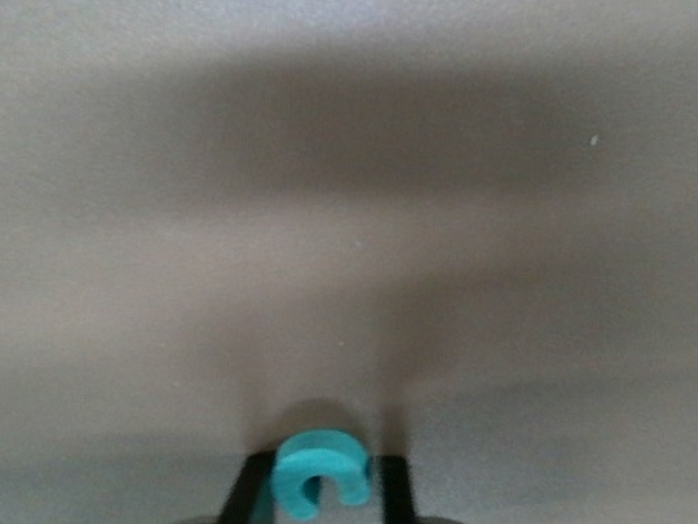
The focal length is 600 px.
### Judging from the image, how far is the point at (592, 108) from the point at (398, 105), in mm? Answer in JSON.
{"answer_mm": 38}

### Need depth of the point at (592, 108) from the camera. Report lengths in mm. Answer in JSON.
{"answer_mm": 117}

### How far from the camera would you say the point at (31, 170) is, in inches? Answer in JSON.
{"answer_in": 4.9}

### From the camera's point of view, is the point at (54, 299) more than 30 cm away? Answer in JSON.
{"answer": false}

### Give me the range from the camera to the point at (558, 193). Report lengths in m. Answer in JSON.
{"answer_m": 0.123}

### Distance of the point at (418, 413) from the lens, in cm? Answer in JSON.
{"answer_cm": 14.5}

